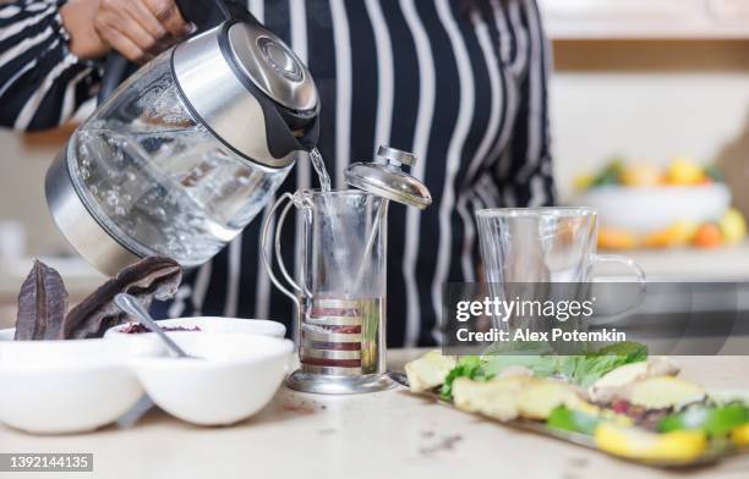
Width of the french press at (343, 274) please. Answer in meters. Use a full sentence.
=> For the french press at (343, 274), the width is 0.098 meters.
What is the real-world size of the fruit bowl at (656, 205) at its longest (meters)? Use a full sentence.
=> The estimate for the length of the fruit bowl at (656, 205) is 0.284 meters.
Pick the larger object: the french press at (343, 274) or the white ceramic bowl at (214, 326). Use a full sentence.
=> In reality, between the french press at (343, 274) and the white ceramic bowl at (214, 326), the bigger object is the french press.
